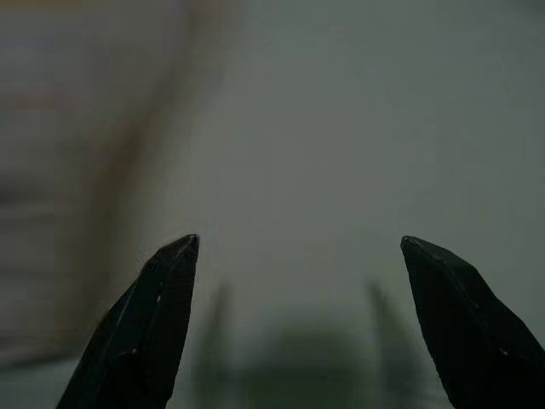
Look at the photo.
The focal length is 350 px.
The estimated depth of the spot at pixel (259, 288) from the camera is 17.6 centimeters.
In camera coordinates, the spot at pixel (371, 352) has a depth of 15.4 centimeters.
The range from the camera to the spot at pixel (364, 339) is 15.8 centimeters.
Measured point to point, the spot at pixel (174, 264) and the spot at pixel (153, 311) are 1.5 centimeters apart.
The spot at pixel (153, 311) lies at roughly 7.3 centimeters from the camera.
